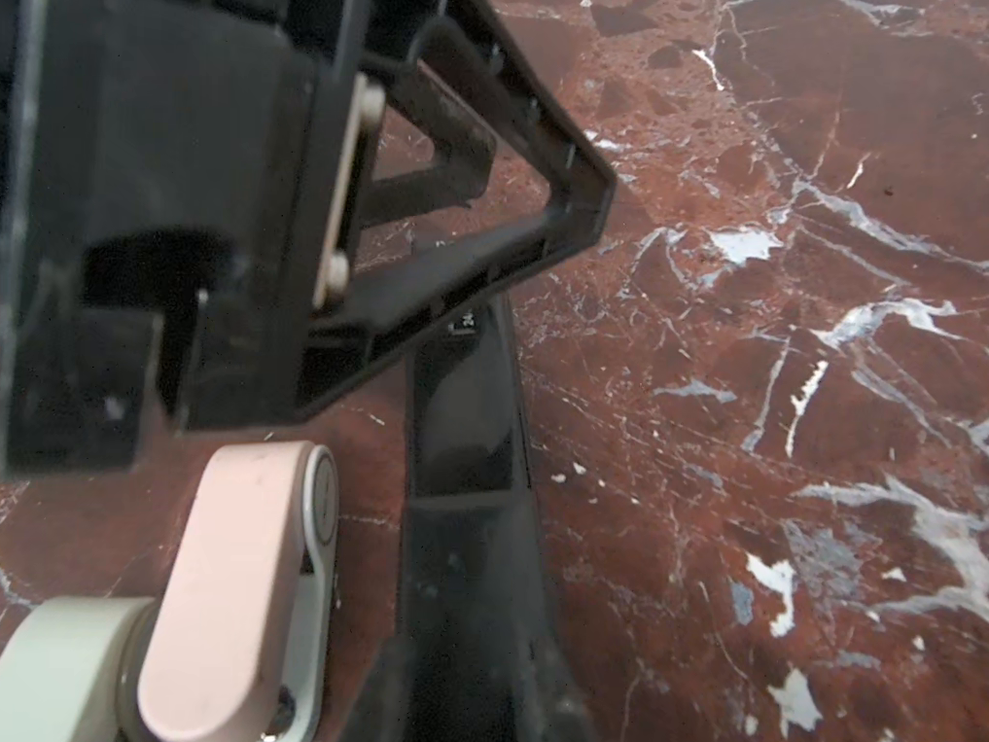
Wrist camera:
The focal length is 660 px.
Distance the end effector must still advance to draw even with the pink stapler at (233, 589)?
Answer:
around 0.031m
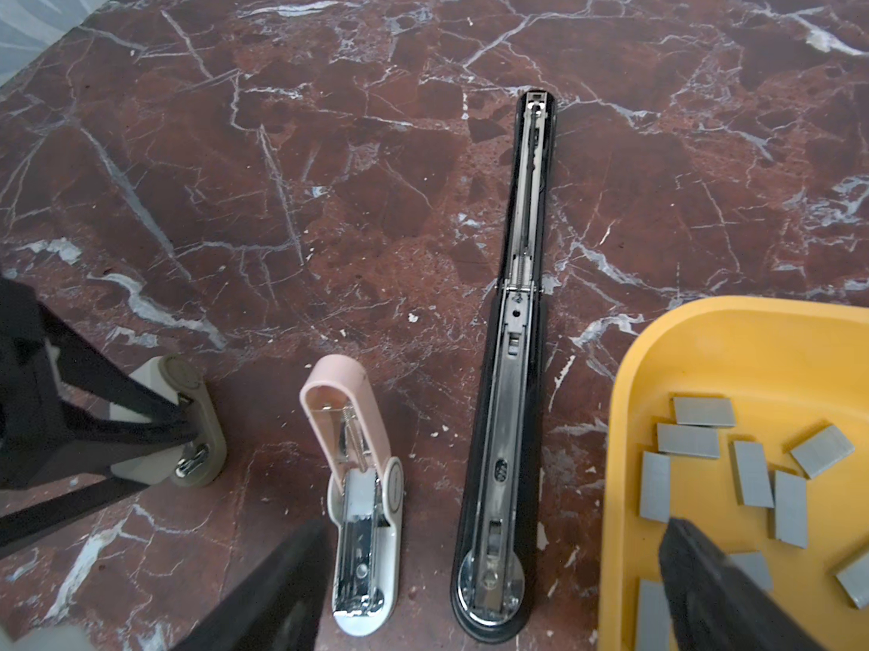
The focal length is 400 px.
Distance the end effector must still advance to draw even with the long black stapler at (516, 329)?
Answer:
around 0.113m
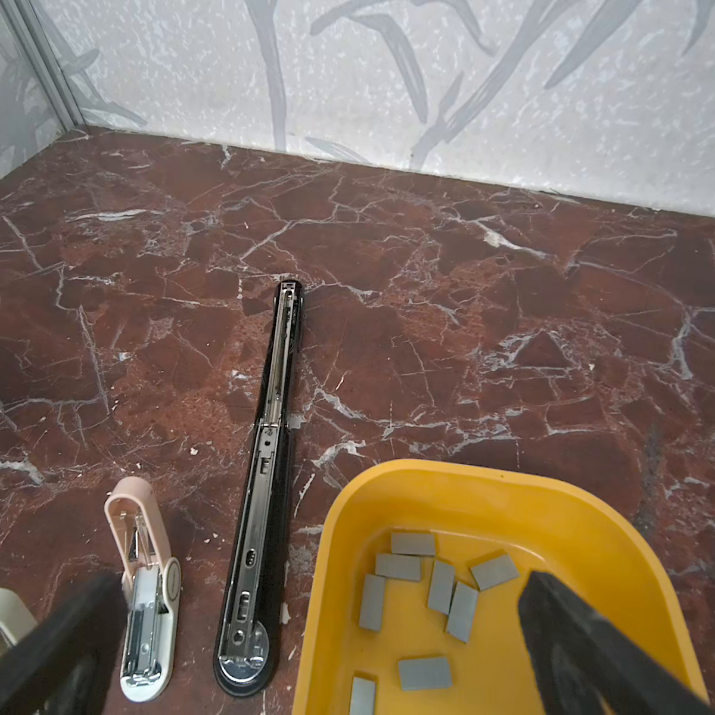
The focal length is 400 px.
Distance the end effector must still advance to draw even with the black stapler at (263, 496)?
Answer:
around 0.134m
